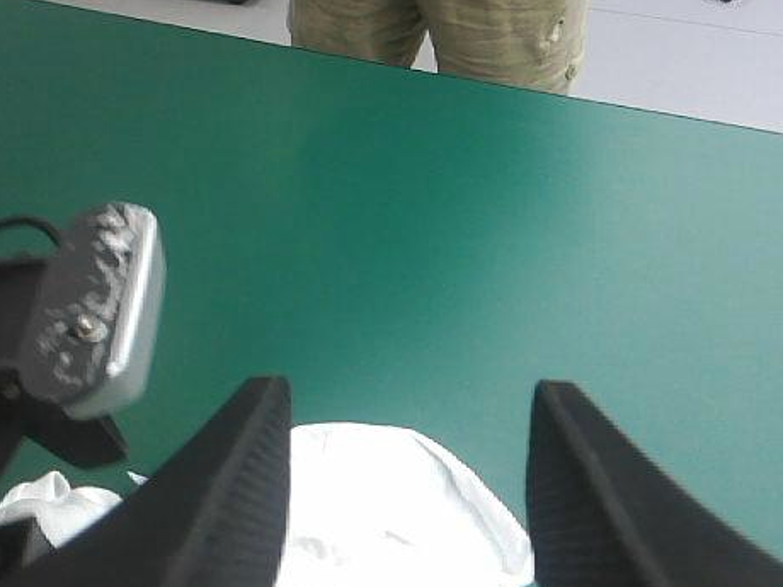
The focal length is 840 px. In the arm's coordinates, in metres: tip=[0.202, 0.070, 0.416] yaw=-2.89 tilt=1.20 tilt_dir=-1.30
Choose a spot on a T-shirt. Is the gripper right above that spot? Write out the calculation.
T-shirt: at (387, 547)
Where the gripper would land: below the image
Gap right in the image ≈ -0.015 m
Gap up in the image ≈ 0.150 m
Image right, in the arm's axes = (cos(yaw), sin(yaw)) = (cos(-2.89), sin(-2.89)) = (-0.969, -0.249)
Image up, in the arm's axes = (-sin(yaw), cos(yaw)) = (0.249, -0.969)
Move = gap right × image right + gap up × image up = -0.015 × (-0.969, -0.249) + 0.150 × (0.249, -0.969) = (0.052, -0.142) m
Target = tip + move = (0.202, 0.070) + (0.052, -0.142) = (0.254, -0.072) m
Length of the move = √(0.052² + (-0.142)²) = 0.151 m
Lined up (within 0.02 m)? 0.151 ≥ 0.02, so no
